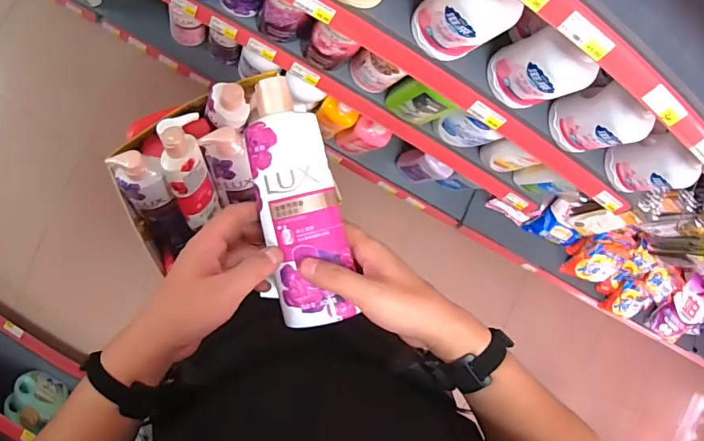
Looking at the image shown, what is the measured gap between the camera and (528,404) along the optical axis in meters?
0.39

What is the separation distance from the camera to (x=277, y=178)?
1.314 feet

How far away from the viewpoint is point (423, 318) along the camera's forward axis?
388mm

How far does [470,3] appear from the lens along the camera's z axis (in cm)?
55.5

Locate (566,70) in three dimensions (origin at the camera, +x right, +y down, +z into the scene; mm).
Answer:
(277, -186, 569)

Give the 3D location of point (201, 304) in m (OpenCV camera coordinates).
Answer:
(-0.115, 0.066, 0.363)

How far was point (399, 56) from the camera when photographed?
2.340ft

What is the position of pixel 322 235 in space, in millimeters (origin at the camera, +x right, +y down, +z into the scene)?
(-24, 13, 404)

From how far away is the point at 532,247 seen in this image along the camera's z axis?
1.55 m

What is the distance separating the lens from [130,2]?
1.10 meters

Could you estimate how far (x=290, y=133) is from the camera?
403mm

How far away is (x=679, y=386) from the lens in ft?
6.35
